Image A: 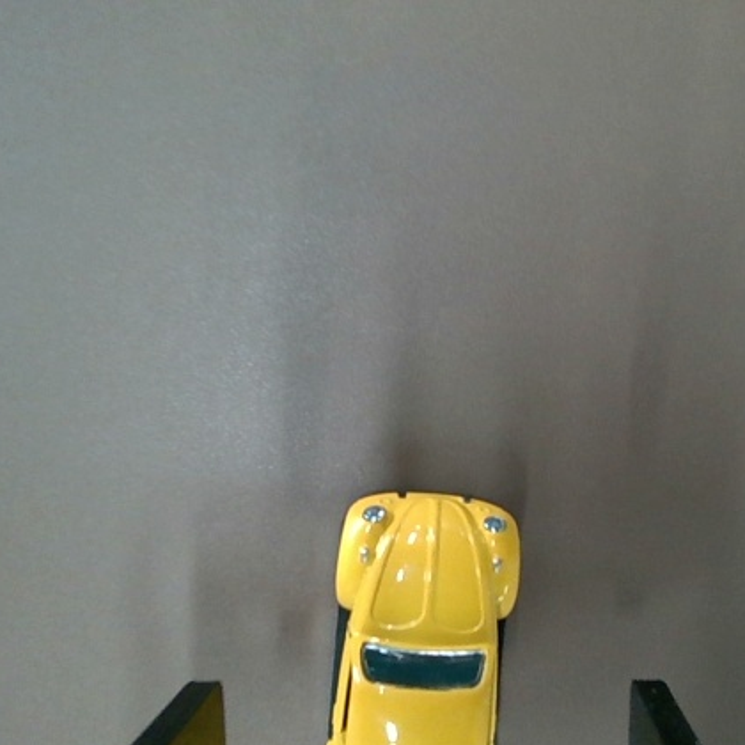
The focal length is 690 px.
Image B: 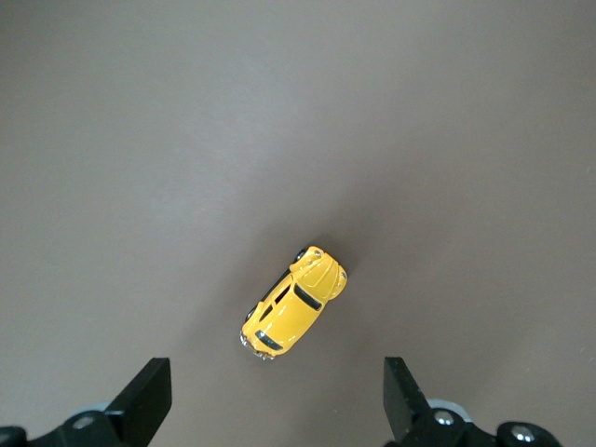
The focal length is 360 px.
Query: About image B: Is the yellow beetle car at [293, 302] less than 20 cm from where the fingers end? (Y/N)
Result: Y
